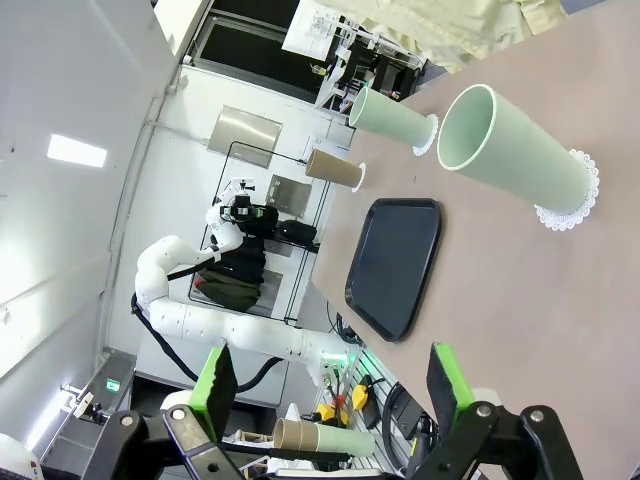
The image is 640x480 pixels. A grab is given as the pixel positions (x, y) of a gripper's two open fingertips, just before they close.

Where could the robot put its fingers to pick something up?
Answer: [[479, 190], [524, 102]]

